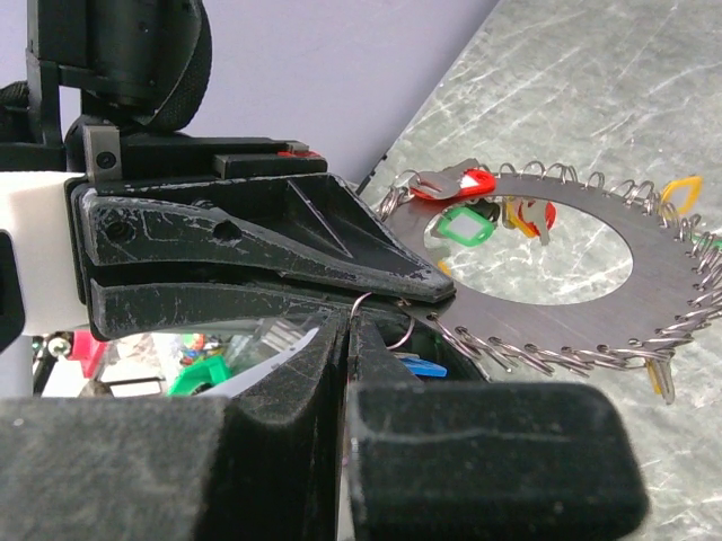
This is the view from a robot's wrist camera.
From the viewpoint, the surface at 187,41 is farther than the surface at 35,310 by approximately 44 mm.
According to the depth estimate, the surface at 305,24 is 488 mm from the camera.
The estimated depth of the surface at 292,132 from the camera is 579 mm.
